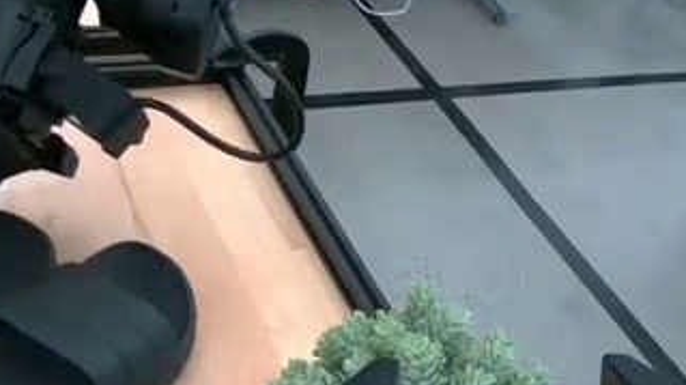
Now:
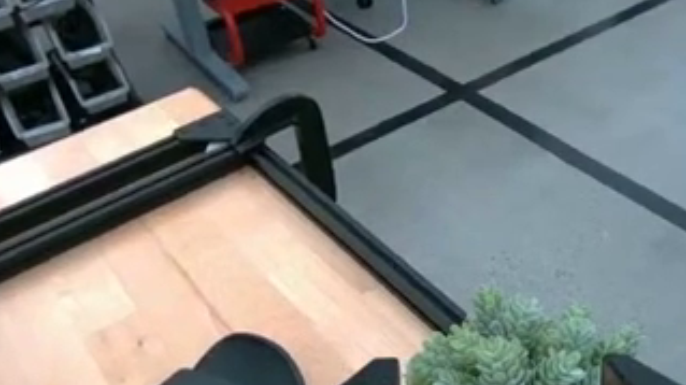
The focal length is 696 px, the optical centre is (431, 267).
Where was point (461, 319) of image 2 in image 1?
[383, 306]
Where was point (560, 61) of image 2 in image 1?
[537, 100]
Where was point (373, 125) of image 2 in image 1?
[341, 92]
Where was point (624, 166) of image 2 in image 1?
[561, 219]
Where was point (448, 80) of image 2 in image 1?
[428, 77]
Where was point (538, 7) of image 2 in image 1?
[535, 42]
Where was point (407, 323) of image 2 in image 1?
[326, 293]
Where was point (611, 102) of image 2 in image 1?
[570, 155]
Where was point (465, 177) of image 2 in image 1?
[412, 174]
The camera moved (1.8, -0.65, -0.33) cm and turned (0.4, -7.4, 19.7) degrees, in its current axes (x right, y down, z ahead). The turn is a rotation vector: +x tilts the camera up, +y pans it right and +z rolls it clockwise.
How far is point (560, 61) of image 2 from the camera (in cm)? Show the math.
In image 1: (537, 100)
Lens distortion: small
Without the rotation = (537, 100) rotated by (-0.4, 7.4, -19.7) degrees = (565, 59)
Disparity in x = 565 - 560 = 5 px, too small to triangulate
Depth ≈ 259.6 cm
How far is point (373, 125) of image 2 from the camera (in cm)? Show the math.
In image 1: (341, 92)
Lens distortion: small
Without the rotation = (341, 92) rotated by (-0.4, 7.4, -19.7) degrees = (378, 124)
Disparity in x = 378 - 373 = 5 px, too small to triangulate
Depth ≈ 234.5 cm
